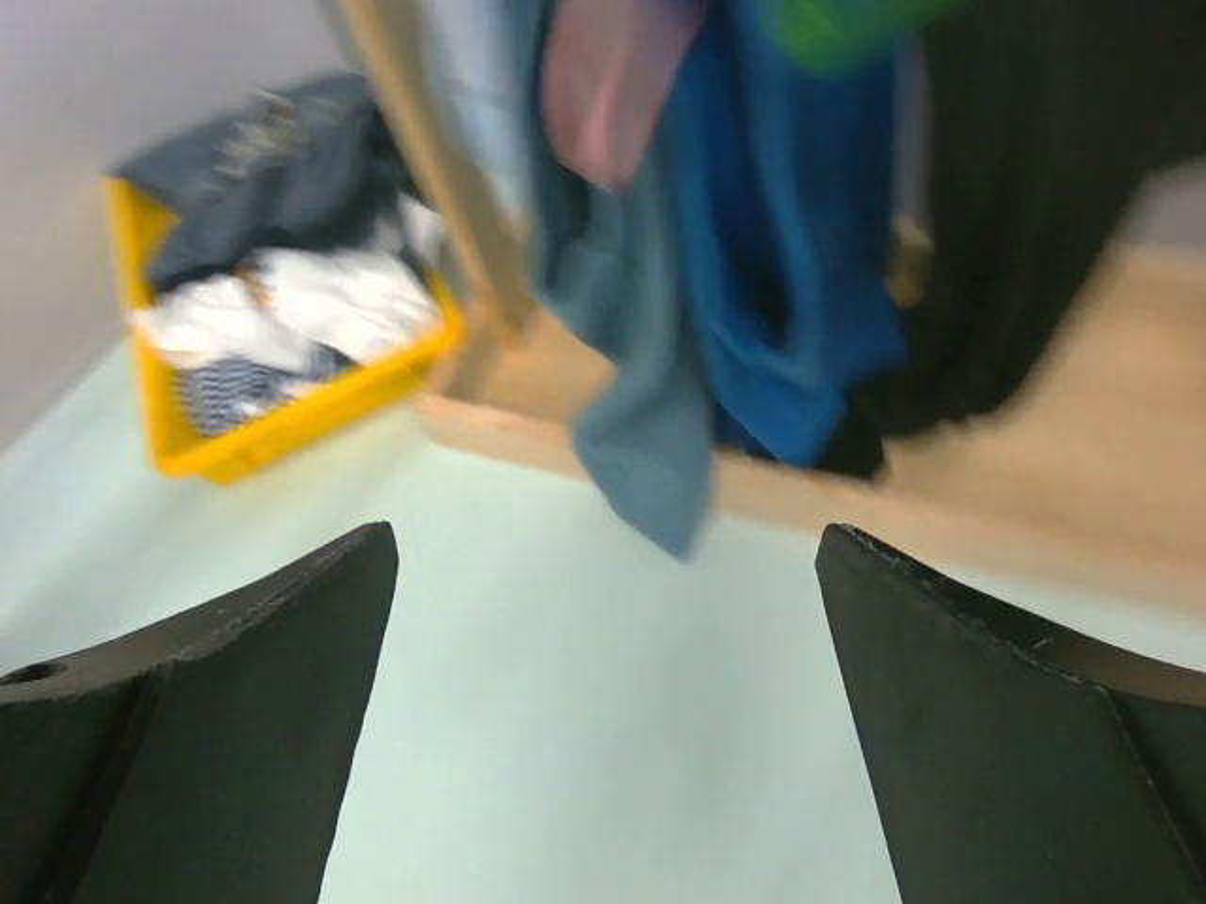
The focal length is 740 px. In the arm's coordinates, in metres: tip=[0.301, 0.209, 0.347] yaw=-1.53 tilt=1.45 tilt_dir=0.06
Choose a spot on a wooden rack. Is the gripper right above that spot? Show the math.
Wooden rack: pixel (1078, 488)
Where the gripper would land: (707, 786)
Offset right in the image ≈ 0.250 m
Offset up in the image ≈ 0.167 m
Image right, in the arm's axes = (cos(yaw), sin(yaw)) = (cos(-1.53), sin(-1.53)) = (0.041, -0.999)
Image up, in the arm's axes = (-sin(yaw), cos(yaw)) = (0.999, 0.041)
Move = offset right * image right + offset up * image up = 0.250 * (0.041, -0.999) + 0.167 * (0.999, 0.041) = (0.177, -0.243) m
Target = tip + move = (0.301, 0.209) + (0.177, -0.243) = (0.478, -0.034) m
Length of the move = sqrt(0.177^2 + (-0.243)^2) = 0.301 m
Lined up (within 0.02 m)? 0.301 >= 0.02, so no
